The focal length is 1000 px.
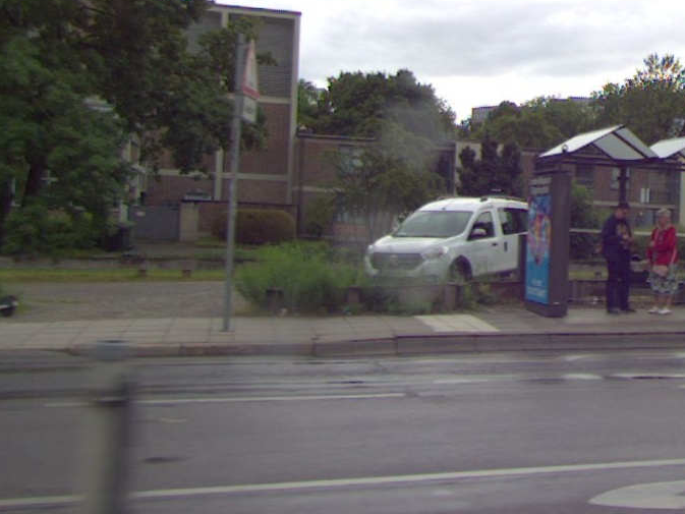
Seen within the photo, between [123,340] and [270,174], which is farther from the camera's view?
[270,174]

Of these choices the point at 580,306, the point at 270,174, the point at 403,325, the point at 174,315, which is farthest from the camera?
the point at 270,174

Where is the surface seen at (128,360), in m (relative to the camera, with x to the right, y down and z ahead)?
(-2.29, 1.10, 12.09)

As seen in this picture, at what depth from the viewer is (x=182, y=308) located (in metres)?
15.7

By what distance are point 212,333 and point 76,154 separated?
66.4 ft

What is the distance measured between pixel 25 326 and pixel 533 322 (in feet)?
21.1

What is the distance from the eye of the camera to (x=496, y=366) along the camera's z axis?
11.0m

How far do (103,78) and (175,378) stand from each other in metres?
29.1

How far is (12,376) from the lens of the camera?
10.7m

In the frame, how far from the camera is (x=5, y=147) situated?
31.9m

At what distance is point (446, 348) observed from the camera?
12.6 meters

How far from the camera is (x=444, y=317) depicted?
14161 mm

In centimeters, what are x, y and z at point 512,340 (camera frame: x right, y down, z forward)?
(219, 104, 1286)

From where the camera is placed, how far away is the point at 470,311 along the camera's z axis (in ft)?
48.6

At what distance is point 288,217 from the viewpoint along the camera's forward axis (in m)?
62.7

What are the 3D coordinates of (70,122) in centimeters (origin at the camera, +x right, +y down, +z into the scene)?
(-848, -423, 3507)

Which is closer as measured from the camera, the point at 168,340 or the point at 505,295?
the point at 168,340

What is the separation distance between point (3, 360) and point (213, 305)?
466cm

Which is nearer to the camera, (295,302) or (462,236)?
(295,302)

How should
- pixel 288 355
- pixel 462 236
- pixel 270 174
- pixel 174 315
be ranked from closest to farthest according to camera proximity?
pixel 288 355 < pixel 174 315 < pixel 462 236 < pixel 270 174

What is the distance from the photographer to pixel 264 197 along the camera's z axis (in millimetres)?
75939

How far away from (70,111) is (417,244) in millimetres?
19037

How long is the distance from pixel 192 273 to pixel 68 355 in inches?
472
